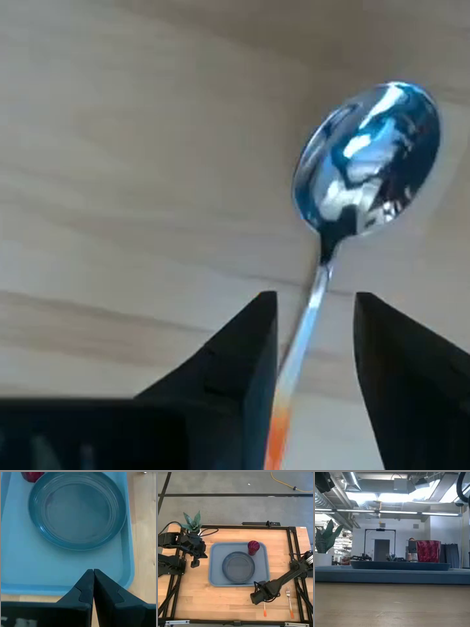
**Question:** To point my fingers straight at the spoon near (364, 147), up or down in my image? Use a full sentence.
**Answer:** In the camera picture, the vertical way to aim at the spoon near (364, 147) is up.

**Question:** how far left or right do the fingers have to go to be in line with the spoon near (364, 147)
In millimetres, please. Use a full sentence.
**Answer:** The lateral move that lines the hand up with the spoon near (364, 147) is 12 millimetres right.

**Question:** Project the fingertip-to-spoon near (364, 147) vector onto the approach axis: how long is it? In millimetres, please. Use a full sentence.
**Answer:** Depth-wise, along the approach, the spoon near (364, 147) lies in front of the fingers by 14 millimetres.

